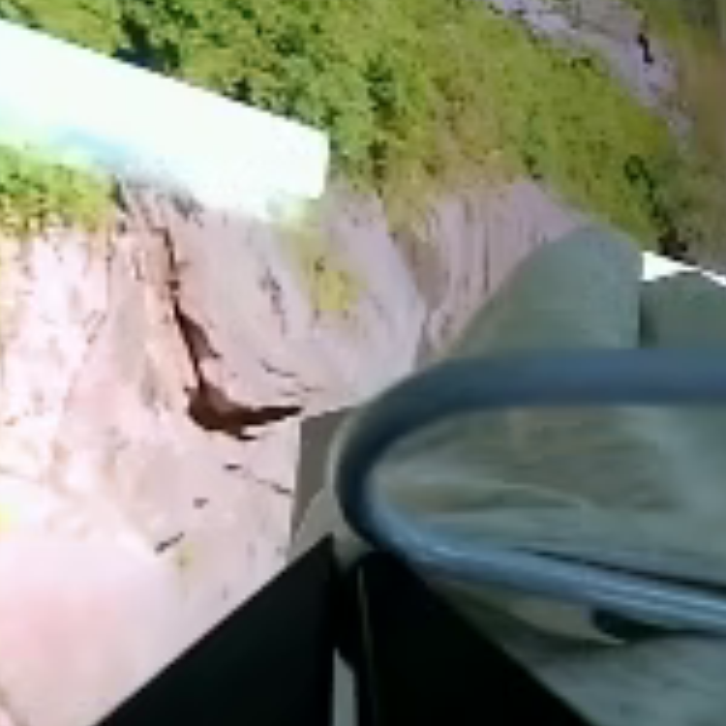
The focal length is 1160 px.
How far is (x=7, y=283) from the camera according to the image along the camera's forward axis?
1.172ft

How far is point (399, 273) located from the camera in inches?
17.59

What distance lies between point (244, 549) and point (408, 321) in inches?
4.39

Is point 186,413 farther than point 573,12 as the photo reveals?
No

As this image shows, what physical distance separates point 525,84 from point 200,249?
0.184 metres

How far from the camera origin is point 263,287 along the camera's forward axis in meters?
0.410

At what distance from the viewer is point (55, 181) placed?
1.214ft

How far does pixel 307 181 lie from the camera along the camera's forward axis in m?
0.427

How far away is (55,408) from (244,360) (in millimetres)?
70

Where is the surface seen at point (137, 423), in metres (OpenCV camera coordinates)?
(-0.073, 0.020, 0.376)

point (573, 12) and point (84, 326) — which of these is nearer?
point (84, 326)

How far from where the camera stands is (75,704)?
354 millimetres

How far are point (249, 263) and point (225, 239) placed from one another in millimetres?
12

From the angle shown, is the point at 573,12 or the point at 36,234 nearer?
the point at 36,234

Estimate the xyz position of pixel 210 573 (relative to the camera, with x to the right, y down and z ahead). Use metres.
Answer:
(-0.051, 0.071, 0.385)

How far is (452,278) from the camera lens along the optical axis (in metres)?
0.463

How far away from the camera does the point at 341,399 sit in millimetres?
423

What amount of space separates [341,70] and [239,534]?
0.592ft

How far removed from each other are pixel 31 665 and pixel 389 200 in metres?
0.216

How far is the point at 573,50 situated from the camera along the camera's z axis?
0.531 m

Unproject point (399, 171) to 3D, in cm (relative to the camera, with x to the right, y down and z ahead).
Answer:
(1.4, -7.4, 45.5)
